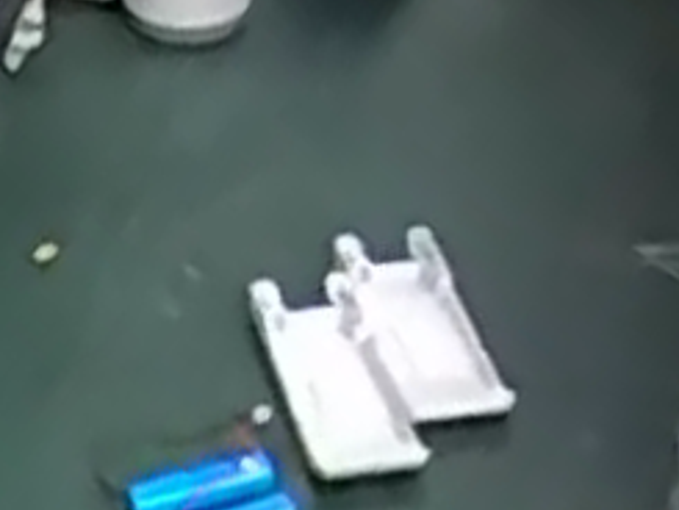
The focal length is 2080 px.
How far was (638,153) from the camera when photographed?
35.32 inches

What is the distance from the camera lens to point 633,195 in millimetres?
893

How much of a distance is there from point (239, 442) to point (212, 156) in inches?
9.02

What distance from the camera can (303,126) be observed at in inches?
36.96

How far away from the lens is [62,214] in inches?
33.90

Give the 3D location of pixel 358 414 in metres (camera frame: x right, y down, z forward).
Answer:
(0.007, 0.057, 0.752)

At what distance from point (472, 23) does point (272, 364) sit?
26.5 cm

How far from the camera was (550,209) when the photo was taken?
0.894m

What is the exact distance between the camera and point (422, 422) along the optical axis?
752 millimetres

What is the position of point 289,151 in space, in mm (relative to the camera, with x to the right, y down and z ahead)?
(-22, -46, 921)

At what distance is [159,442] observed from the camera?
0.726 meters

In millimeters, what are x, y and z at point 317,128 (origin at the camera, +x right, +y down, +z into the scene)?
(-10, -57, 937)

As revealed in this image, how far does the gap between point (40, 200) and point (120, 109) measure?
3.44 inches

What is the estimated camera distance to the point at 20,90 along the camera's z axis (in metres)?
0.941

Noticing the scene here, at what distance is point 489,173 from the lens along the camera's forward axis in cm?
89.6

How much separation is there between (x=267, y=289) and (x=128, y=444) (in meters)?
0.098

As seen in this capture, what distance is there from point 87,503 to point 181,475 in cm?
3.7

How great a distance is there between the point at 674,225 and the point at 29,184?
0.901 ft
